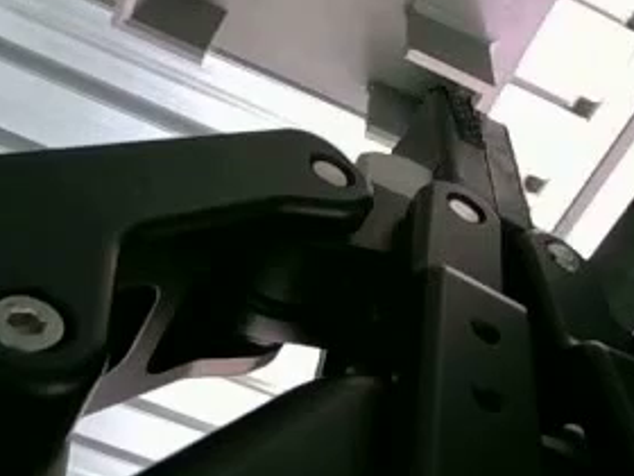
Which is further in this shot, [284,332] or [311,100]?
[311,100]

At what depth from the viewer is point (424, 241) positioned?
11.2cm

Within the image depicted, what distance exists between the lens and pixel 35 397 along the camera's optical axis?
0.245 ft

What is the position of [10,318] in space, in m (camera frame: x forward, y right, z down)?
(0.079, -0.026, 0.007)

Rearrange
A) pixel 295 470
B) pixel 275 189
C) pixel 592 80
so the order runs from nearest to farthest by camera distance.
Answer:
1. pixel 295 470
2. pixel 275 189
3. pixel 592 80

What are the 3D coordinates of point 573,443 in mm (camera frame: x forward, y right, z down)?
(96, 28, 22)

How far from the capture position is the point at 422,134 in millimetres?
163

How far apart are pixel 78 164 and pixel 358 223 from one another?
1.47 inches

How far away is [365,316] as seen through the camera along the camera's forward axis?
0.387ft

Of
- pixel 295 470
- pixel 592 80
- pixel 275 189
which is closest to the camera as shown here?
pixel 295 470

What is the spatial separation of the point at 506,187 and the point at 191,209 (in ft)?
0.21

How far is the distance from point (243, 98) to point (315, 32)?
45mm

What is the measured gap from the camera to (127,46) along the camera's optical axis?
14.12 inches

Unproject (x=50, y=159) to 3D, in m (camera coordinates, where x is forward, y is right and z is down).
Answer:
(0.098, -0.028, -0.008)

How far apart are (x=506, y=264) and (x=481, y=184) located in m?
0.02

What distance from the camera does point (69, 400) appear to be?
0.08 m

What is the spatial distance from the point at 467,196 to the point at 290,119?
24.8cm

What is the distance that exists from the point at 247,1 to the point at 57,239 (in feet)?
0.86

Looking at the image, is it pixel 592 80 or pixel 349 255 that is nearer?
pixel 349 255

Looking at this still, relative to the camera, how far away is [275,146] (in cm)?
11.8

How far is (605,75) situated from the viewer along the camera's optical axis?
1.126 feet

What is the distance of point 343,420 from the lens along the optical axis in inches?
3.37

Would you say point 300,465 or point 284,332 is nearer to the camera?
point 300,465
